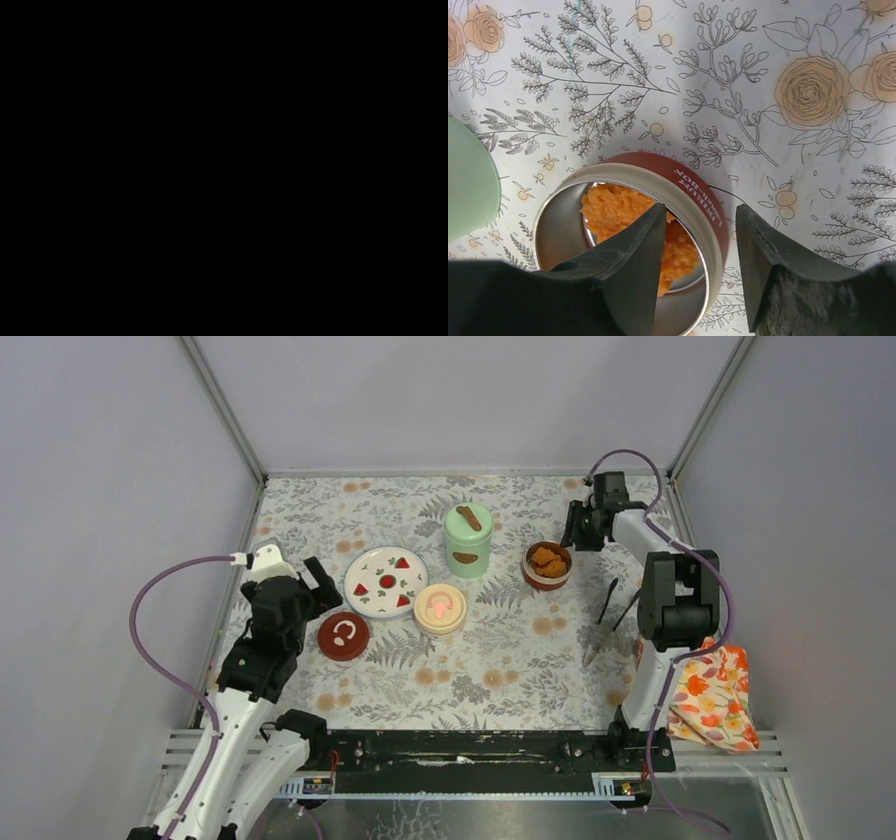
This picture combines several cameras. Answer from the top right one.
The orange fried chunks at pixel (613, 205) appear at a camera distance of 0.18 m.
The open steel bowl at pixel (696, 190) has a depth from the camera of 0.17 m.
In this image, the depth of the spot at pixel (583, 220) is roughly 0.21 m.
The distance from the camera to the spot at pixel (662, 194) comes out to 0.15 m.
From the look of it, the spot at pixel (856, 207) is 0.17 m from the camera.
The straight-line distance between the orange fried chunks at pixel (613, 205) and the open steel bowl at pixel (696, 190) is 0.05 m.
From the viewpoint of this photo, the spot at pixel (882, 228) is 0.17 m away.
